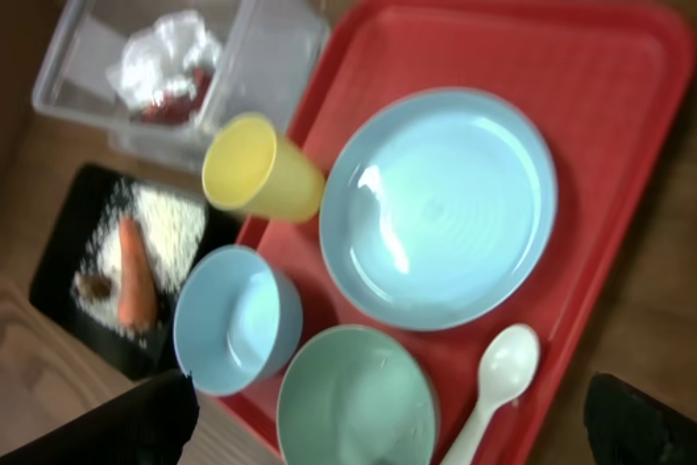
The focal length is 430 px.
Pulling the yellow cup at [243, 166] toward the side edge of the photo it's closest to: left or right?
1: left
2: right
1
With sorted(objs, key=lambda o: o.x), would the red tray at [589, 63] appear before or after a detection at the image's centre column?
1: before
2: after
2
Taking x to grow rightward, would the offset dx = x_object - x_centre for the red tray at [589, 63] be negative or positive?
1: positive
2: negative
1
